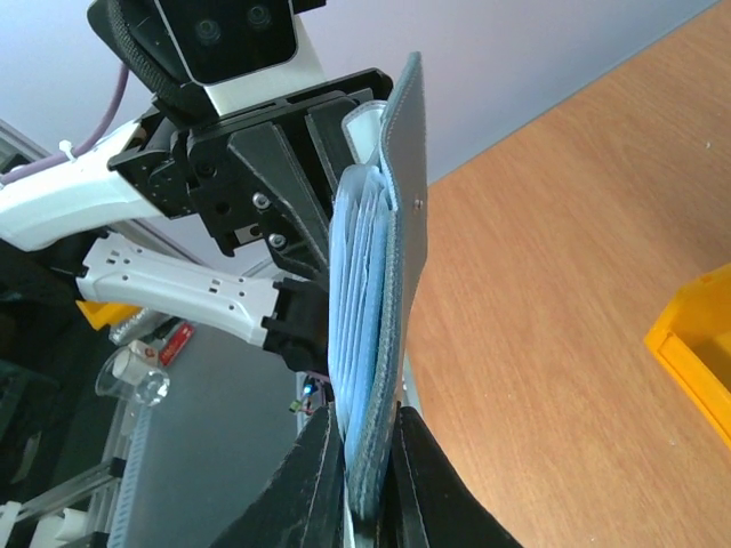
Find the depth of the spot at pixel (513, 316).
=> About 49.1 centimetres from the camera.
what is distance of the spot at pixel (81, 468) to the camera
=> It's 243.6 centimetres away.
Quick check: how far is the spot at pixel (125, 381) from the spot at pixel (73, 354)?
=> Close to 311.4 centimetres.
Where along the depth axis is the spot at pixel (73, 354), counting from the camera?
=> 336.0 centimetres.
